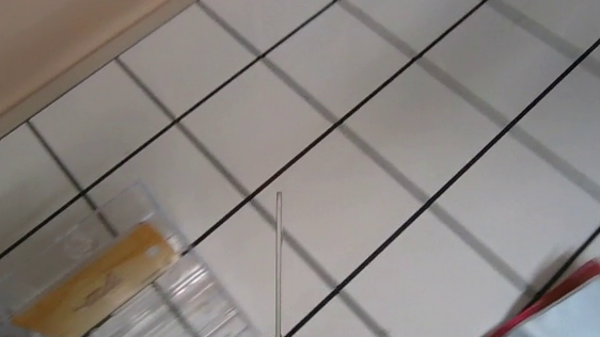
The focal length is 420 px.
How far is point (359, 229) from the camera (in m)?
0.326
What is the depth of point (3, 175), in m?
0.365
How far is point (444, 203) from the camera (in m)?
0.329
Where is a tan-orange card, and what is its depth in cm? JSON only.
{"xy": [83, 300], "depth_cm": 23.9}
